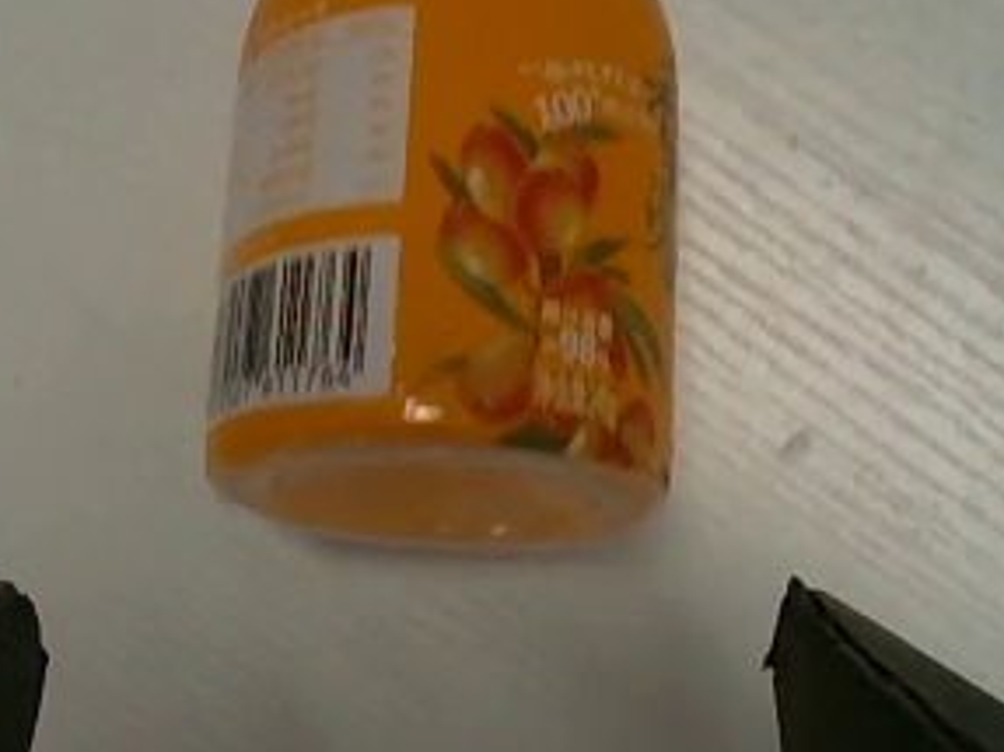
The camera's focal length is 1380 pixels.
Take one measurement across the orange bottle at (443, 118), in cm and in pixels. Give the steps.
Physical size ≈ 5.7 cm
Edges: (240, 105), (673, 134)
Apparent size = sqrt((673 - 240)^2 + (134 - 105)^2) = 434 px
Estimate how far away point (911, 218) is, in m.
0.221
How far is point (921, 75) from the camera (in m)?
0.220
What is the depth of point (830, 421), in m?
0.223
